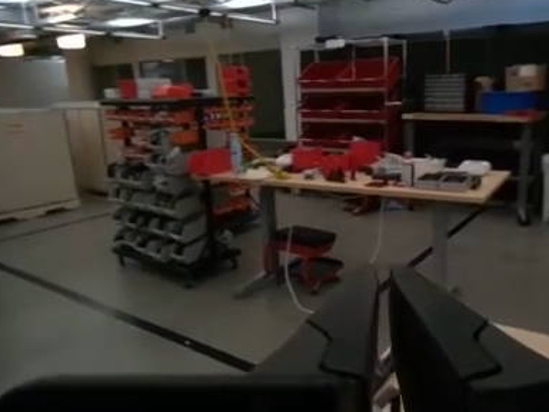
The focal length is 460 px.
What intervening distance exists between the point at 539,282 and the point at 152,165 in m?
2.822

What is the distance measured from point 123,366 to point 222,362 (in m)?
0.500

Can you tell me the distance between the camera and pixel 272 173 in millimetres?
2972

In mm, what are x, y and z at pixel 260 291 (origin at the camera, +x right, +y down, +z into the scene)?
(-83, 596, 3297)

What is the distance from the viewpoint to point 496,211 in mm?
4633

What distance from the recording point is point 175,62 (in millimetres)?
6314

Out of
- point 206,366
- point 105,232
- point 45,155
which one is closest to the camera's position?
point 206,366

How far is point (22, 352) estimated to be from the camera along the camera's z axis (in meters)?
2.755

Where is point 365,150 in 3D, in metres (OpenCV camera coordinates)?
(0.601, -0.362, 2.994)

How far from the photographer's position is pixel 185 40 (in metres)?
6.266

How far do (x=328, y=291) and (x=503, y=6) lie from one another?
155.68 inches

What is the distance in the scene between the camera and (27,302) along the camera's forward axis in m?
3.411

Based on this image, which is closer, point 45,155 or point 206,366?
point 206,366

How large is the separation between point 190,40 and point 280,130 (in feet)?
5.400

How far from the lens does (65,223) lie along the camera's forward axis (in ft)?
17.584

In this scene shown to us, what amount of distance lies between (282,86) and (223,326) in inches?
157.42

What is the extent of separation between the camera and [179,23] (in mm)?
6258

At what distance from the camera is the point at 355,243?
12.676 feet

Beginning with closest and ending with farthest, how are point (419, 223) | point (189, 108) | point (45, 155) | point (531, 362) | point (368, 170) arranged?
point (531, 362) < point (368, 170) < point (189, 108) < point (419, 223) < point (45, 155)

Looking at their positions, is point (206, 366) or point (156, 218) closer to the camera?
point (206, 366)

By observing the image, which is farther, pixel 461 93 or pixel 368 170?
pixel 461 93

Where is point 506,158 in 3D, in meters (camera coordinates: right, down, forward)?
(2.362, -0.492, 4.414)

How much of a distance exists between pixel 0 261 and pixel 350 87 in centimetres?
372.7
